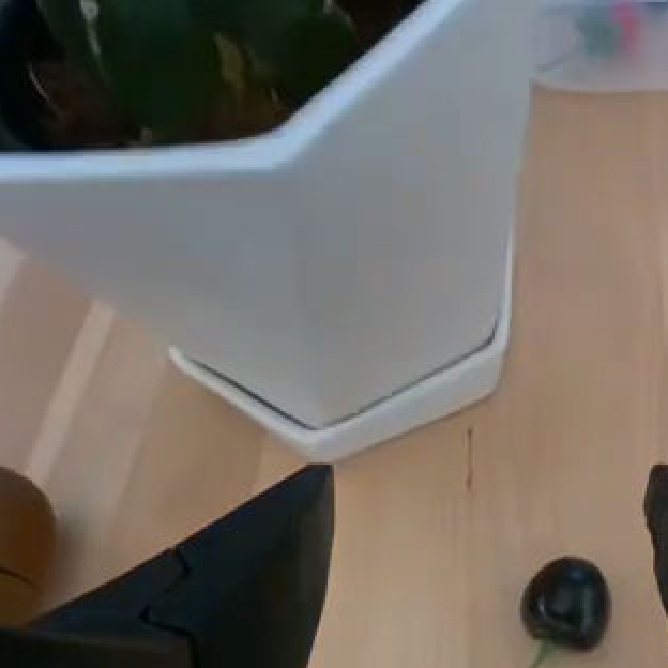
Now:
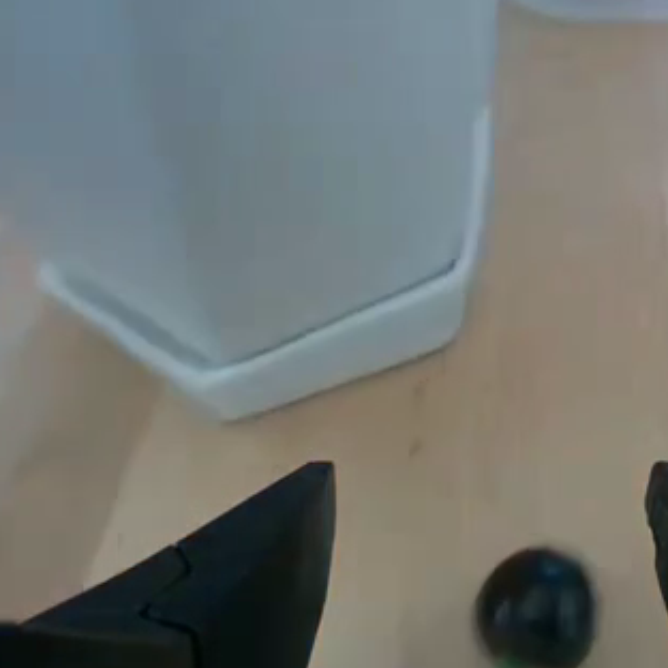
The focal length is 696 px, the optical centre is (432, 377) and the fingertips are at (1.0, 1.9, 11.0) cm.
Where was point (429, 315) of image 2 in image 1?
[474, 378]
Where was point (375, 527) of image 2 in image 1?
[443, 545]
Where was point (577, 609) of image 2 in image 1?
[594, 602]
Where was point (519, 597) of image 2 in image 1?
[552, 594]
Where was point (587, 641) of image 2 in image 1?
[603, 626]
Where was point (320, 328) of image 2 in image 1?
[392, 396]
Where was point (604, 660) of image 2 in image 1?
[617, 639]
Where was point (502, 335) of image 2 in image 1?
[531, 386]
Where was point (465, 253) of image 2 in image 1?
[500, 330]
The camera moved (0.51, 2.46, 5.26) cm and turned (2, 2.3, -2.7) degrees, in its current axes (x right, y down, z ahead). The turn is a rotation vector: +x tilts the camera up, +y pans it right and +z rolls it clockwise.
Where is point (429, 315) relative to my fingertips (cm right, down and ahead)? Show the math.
Same point in image 1: (474, 378)
Lens distortion: small
Corrected for the turn = (474, 378) rotated by (-2, -2.3, 2.7) degrees = (445, 404)
Parallax in y = 404 - 315 = 89 px
Pixels from centre = 404 - 377 = 27 px
Depth = (focal length * move down - pixels from centre * move ahead) / parallax = (696 * 2.46 - 27 * 5.26) / 89 = (1712.16 - 142.02) / 89 = 1570.14 / 89 = 17.6 cm
Right of the camera = (x - centre x) * depth / focal length = (429 - 432) * 17.6 / 696 = -0.1 cm
Down from the camera = (y - centre y) * depth / focal length = (315 - 377) * 17.6 / 696 = -1.6 cm
Offset = (right, down, depth) - fingertips = (-0.1, -1.6, 17.6) - (1.0, 1.9, 11.0) = (-1.1, -3.5, 6.6) cm
Between the fingers? no
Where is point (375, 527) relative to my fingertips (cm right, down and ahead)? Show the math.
Same point in image 1: (443, 545)
Lens distortion: small
Corrected for the turn = (443, 545) rotated by (-2, -2.3, 2.7) degrees = (406, 571)
Parallax in y = 571 - 527 = 44 px
Pixels from centre = 571 - 377 = 194 px
Depth = (focal length * move down - pixels from centre * move ahead) / parallax = (696 * 2.46 - 194 * 5.26) / 44 = (1712.16 - 1020.44) / 44 = 691.72 / 44 = 15.7 cm
Right of the camera = (x - centre x) * depth / focal length = (375 - 432) * 15.7 / 696 = -1.3 cm
Down from the camera = (y - centre y) * depth / focal length = (527 - 377) * 15.7 / 696 = 3.4 cm
Offset = (right, down, depth) - fingertips = (-1.3, 3.4, 15.7) - (1.0, 1.9, 11.0) = (-2.3, 1.5, 4.7) cm
Between the fingers? no
